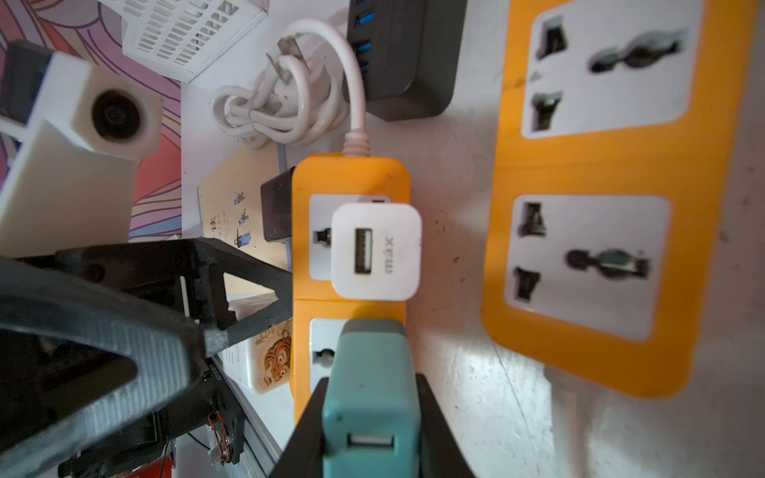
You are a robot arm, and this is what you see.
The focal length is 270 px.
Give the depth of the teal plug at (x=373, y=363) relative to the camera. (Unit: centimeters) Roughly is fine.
8 centimeters
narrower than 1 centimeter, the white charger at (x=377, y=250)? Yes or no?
no
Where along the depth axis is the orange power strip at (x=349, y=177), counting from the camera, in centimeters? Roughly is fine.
11 centimeters
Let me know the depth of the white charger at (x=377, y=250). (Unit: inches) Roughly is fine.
4 inches
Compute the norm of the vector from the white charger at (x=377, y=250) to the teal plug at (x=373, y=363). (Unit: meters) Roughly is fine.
0.03 meters
